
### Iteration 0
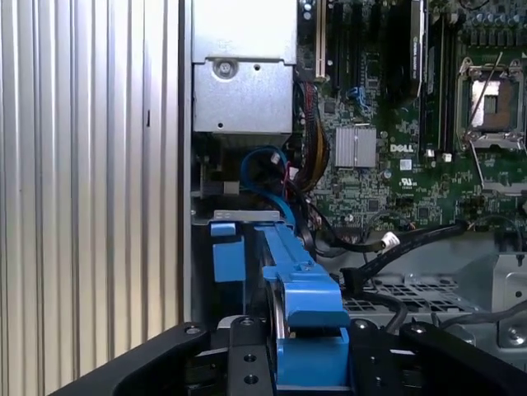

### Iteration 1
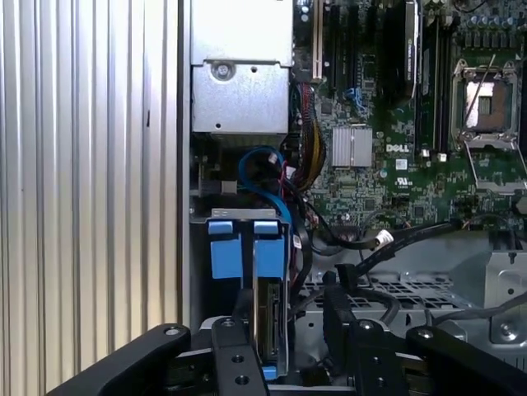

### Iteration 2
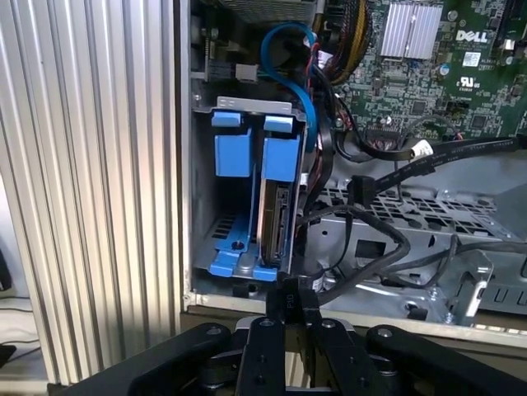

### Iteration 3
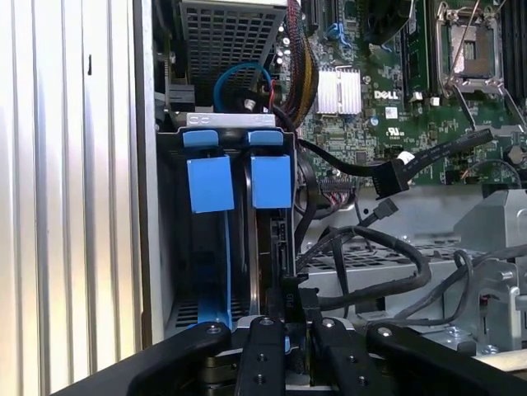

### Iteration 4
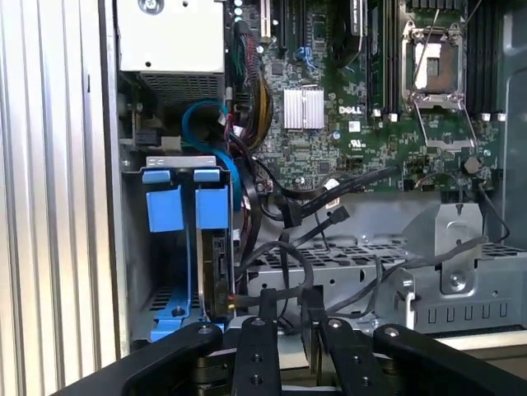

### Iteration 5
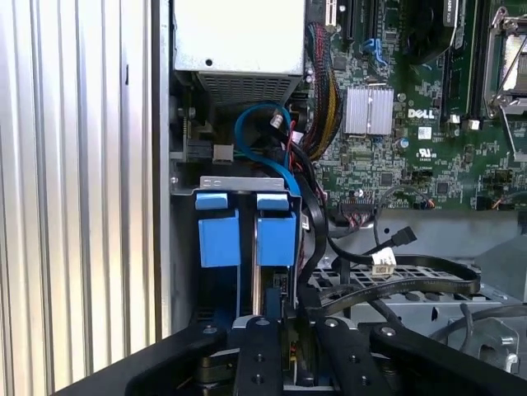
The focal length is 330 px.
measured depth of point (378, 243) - 30.2 cm
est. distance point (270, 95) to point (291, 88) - 2.1 cm
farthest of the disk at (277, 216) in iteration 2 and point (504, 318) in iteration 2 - point (504, 318) in iteration 2
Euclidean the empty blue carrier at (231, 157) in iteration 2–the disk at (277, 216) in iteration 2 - 5.0 cm
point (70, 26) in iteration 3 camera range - 29.3 cm
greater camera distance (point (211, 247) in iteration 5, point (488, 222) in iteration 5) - point (488, 222) in iteration 5
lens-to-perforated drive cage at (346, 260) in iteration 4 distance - 31.3 cm
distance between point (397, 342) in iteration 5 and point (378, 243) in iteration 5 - 21.5 cm
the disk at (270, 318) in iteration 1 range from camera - 23.4 cm
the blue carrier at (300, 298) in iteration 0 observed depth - 10.9 cm
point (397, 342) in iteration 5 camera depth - 9.8 cm
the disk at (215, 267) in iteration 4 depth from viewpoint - 22.1 cm
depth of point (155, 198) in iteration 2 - 39.2 cm
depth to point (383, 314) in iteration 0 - 28.4 cm
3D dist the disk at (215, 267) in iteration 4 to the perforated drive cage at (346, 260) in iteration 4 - 14.5 cm
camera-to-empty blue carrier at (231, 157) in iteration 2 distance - 20.2 cm
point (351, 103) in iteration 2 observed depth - 31.0 cm
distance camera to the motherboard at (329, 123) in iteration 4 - 35.4 cm
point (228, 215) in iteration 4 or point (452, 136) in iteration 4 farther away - point (452, 136) in iteration 4
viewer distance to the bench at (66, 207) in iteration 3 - 28.8 cm
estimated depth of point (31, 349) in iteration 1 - 37.0 cm
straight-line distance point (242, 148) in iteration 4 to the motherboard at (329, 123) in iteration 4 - 13.0 cm
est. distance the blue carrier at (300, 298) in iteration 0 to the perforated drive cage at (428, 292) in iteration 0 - 28.9 cm
